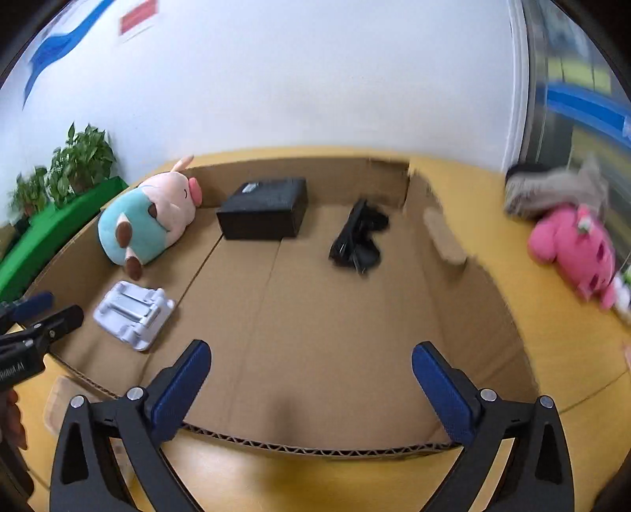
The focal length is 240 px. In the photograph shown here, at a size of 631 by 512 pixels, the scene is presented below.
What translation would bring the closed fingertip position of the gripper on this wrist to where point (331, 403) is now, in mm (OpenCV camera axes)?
(13, 57, 24)

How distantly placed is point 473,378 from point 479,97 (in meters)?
0.852

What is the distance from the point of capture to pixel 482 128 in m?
0.564

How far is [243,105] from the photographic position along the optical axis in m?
0.643

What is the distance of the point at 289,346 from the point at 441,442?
0.141 metres

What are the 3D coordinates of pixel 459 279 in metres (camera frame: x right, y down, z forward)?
(0.122, 0.008, 0.173)

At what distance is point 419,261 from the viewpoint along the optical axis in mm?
260

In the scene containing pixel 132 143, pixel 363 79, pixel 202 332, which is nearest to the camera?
pixel 202 332

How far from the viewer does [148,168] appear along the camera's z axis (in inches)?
32.22

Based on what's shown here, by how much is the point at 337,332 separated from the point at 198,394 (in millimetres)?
124

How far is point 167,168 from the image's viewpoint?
68.9cm

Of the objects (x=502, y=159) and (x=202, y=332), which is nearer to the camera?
(x=202, y=332)

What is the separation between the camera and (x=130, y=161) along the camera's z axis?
31.18 inches

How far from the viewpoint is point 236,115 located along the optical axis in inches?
26.36

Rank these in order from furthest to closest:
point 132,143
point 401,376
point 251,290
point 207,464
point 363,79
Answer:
point 132,143 > point 363,79 > point 251,290 > point 401,376 > point 207,464

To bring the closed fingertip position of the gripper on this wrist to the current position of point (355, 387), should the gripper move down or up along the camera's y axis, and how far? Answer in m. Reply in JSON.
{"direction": "down", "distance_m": 0.049}

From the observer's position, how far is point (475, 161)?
649 millimetres

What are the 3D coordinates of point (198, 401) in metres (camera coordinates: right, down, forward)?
(-0.085, 0.099, 0.151)

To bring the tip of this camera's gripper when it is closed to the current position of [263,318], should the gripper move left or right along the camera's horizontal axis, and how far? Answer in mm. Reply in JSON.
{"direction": "left", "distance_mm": 43}

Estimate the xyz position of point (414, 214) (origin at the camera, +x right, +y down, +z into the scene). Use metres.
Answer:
(0.134, -0.072, 0.292)

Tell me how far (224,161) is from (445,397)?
751mm

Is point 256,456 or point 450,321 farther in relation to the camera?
point 450,321

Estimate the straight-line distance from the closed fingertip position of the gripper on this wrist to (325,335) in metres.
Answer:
0.071

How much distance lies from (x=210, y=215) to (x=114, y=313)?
8.60 inches

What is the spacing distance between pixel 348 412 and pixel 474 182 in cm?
63.9

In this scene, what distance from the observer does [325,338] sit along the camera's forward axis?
195 millimetres

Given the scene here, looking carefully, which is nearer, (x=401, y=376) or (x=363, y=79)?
(x=401, y=376)
